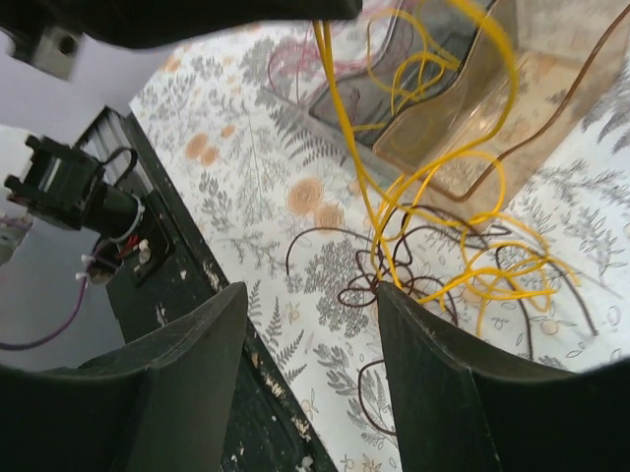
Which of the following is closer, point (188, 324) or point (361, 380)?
point (188, 324)

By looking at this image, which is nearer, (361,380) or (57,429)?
(57,429)

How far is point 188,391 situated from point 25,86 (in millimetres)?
757

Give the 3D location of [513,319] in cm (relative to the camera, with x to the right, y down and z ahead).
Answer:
(12.7, 5.0, 24.6)

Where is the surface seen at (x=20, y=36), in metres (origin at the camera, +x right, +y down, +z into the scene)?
(-0.088, -0.061, 0.114)

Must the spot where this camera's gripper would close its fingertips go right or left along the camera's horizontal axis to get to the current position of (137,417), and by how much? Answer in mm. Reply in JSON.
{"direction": "left", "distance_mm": 26}

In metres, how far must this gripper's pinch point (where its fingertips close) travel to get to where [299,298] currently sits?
0.190

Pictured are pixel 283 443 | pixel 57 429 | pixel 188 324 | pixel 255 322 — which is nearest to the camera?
pixel 57 429

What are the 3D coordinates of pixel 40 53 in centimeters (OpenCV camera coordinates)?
(-8.2, -5.6, 11.5)

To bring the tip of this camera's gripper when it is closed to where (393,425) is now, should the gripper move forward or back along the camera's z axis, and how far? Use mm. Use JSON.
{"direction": "forward", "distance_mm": 109}

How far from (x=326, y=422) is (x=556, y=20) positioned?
1.094ft

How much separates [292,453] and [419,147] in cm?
25.3

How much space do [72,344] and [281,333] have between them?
322 millimetres

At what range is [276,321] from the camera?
34.0 centimetres

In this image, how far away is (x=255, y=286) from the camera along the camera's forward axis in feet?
1.202

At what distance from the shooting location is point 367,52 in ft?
1.336

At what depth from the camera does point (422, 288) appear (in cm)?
28.4

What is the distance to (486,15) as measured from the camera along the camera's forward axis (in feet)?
0.878

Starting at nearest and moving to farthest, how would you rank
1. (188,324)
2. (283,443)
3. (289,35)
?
1. (188,324)
2. (283,443)
3. (289,35)

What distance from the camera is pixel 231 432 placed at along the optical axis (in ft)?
1.058

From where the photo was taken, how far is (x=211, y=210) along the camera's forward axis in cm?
44.3

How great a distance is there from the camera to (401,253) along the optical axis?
303 millimetres

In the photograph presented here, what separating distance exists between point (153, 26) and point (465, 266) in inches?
9.33

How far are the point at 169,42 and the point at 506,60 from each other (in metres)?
0.295

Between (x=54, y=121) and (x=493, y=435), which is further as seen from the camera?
(x=54, y=121)

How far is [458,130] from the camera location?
314mm

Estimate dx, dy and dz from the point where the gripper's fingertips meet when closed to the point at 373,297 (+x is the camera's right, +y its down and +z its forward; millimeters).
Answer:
(47, 25, 151)
